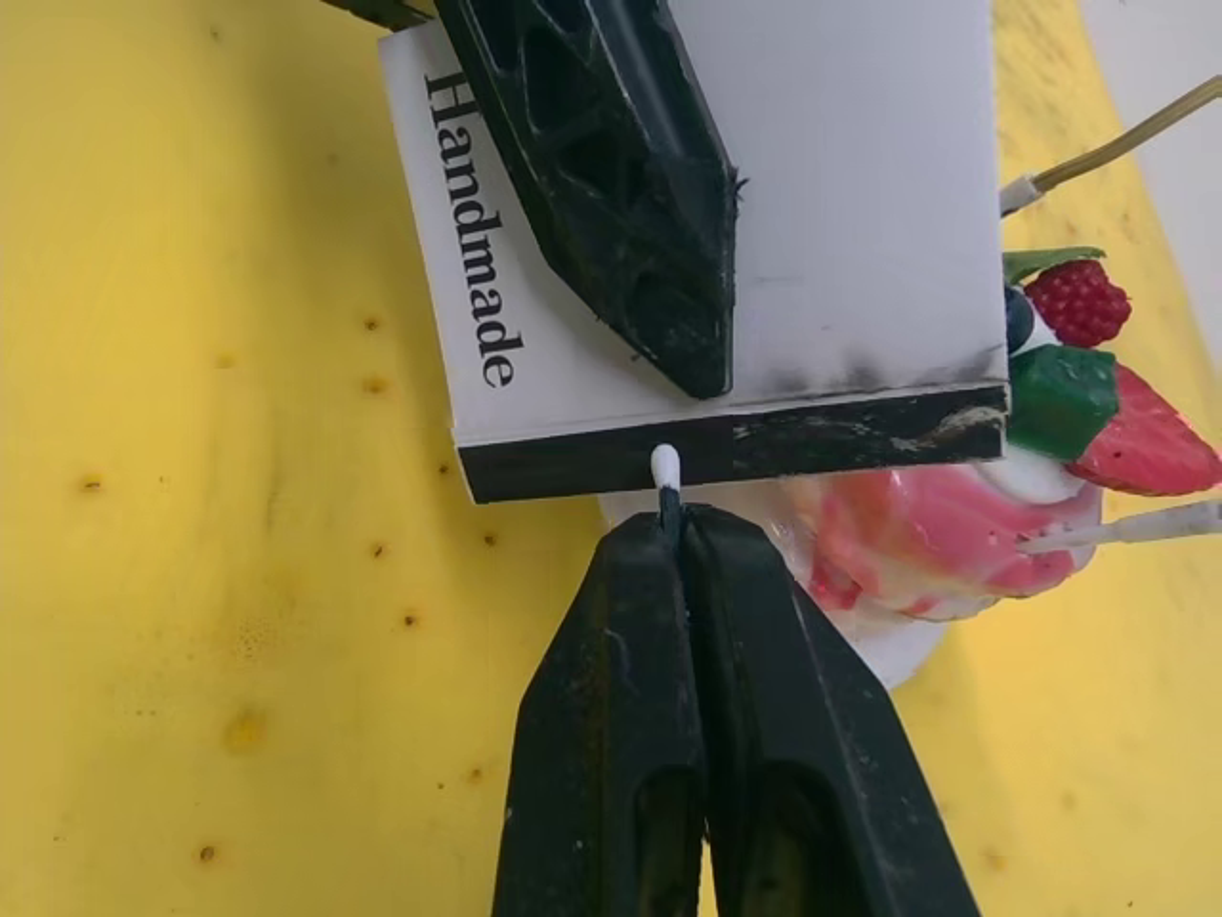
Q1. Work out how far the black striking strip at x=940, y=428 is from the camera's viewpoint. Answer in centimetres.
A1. It's roughly 9.9 cm from the lens.

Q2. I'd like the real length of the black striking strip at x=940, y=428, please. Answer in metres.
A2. Around 0.078 m long.

